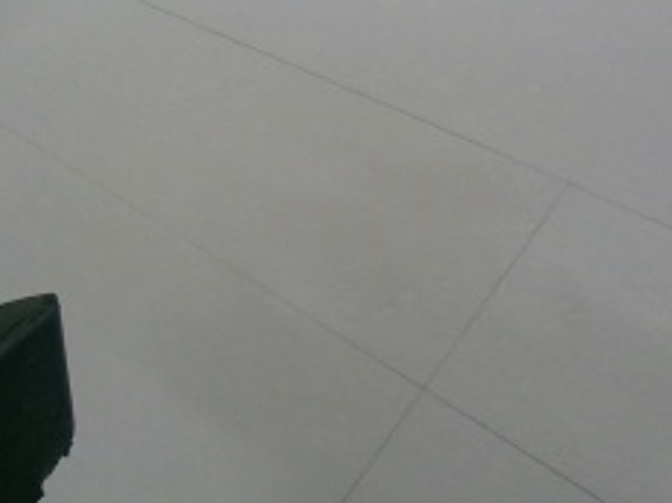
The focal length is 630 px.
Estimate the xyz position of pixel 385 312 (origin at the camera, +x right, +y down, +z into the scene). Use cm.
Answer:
(1.6, 2.0, 20.5)

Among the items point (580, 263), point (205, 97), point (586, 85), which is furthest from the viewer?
point (205, 97)

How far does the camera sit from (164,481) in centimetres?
18.2

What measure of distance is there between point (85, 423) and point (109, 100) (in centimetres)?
14.7

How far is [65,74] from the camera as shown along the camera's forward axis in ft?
0.950

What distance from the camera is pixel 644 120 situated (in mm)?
237

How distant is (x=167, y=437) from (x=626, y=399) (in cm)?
13.6

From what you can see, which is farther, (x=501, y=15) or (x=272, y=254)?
(x=501, y=15)

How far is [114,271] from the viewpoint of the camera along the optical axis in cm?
22.6

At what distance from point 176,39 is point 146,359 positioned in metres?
0.160

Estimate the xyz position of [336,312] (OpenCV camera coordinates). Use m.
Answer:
(0.000, 0.020, 0.207)

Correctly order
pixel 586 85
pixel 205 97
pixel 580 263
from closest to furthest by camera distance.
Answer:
pixel 580 263 → pixel 586 85 → pixel 205 97

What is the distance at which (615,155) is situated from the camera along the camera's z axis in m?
0.229

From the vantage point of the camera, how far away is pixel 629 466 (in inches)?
6.71

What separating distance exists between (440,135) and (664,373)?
11.4 centimetres

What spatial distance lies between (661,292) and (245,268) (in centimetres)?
13.5

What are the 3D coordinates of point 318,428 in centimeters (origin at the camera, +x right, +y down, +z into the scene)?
(-0.5, 5.3, 18.6)

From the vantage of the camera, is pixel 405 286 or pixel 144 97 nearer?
pixel 405 286

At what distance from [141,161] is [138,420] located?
0.109m

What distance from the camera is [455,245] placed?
0.709ft

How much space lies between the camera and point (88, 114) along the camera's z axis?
273 millimetres

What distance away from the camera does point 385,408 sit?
187mm

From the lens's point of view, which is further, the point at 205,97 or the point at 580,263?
the point at 205,97
